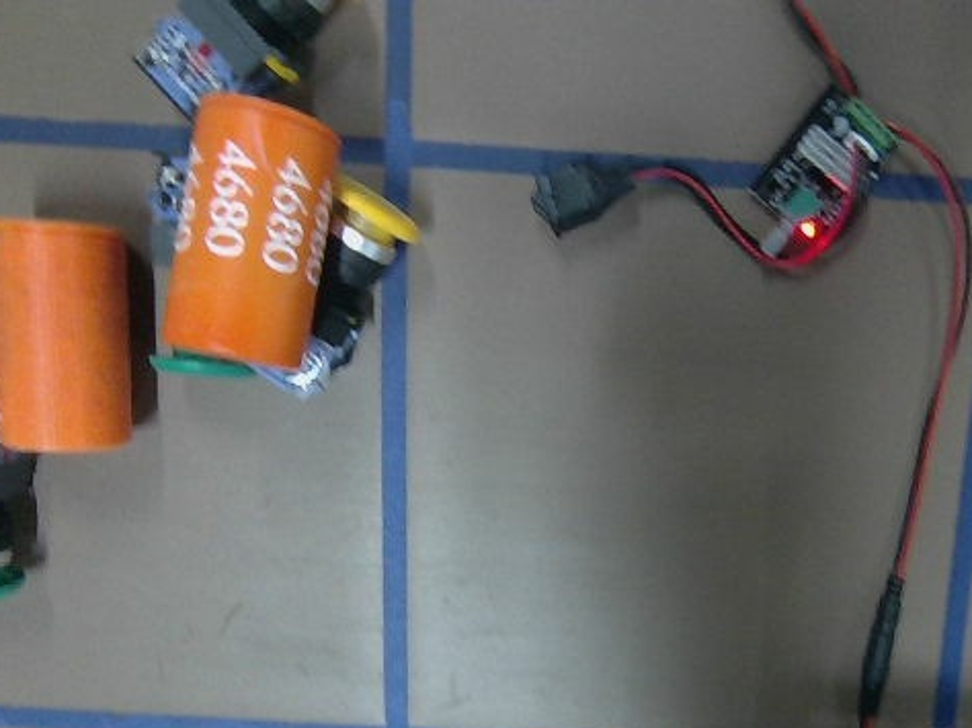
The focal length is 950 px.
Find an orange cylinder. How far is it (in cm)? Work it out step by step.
Location: (255, 210)
Edge pixels: (231, 359), (274, 103)
Size in the image = √((274 − 231)² + (359 − 103)²) = 260 px
Real size ≈ 8.7 cm
Distance from the camera = focal length × real size ÷ size in the image = 950 × 8.7 ÷ 260 = 31.8 cm
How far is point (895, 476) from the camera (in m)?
0.39
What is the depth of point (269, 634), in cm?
40.9
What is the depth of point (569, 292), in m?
0.38
